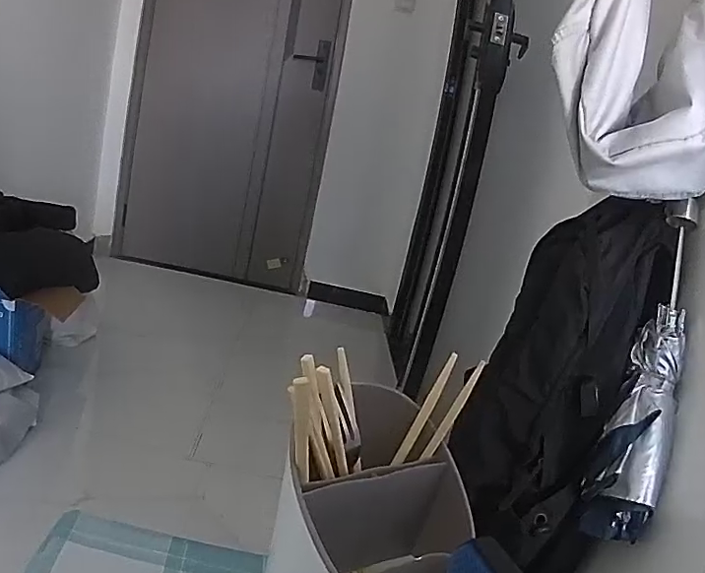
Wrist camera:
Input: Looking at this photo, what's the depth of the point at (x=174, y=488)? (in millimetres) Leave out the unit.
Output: 1104
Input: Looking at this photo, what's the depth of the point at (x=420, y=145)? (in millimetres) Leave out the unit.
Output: 2452
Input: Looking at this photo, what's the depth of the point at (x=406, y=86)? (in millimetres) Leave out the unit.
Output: 2391
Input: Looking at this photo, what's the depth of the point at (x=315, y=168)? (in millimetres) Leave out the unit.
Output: 2478
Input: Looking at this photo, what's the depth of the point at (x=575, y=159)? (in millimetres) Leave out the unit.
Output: 551
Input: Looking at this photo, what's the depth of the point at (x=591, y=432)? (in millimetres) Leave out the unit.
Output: 558
